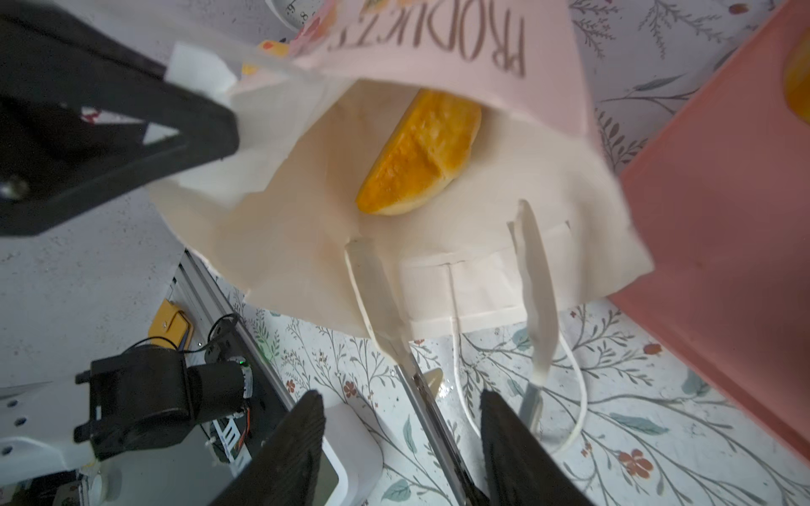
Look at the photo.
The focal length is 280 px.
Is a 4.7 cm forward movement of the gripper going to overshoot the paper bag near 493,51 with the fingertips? yep
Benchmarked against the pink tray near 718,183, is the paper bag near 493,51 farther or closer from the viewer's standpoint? closer
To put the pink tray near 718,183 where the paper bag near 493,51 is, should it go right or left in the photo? left
